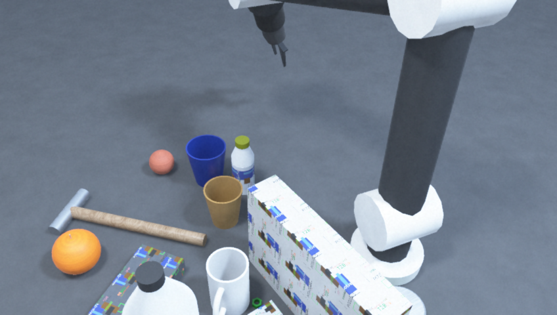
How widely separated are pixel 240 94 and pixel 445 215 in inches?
25.79

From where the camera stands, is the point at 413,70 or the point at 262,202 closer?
the point at 413,70

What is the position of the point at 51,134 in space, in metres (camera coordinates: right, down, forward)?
(-0.579, -0.059, 1.152)

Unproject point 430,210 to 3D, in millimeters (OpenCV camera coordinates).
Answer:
(259, 90, 769)

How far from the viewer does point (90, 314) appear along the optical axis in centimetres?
74.1

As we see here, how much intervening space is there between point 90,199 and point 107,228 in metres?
0.10

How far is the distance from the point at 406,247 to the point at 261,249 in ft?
0.86

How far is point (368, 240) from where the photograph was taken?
810 mm

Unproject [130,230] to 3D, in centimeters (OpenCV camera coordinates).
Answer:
(-29.9, 14.6, 91.1)

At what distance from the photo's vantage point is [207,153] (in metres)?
1.04

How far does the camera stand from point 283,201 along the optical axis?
2.382 ft

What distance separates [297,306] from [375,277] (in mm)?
197

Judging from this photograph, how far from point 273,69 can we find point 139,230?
724 millimetres

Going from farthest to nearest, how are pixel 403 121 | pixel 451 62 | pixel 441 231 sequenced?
pixel 441 231
pixel 403 121
pixel 451 62

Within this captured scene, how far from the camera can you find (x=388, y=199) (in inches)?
29.51

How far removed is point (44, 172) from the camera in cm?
104.5

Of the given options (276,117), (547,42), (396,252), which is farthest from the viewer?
(547,42)

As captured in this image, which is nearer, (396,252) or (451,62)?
(451,62)

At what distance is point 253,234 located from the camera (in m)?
0.81

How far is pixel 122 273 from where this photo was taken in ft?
2.63

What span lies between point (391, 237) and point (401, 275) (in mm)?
112

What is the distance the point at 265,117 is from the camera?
123.3 cm
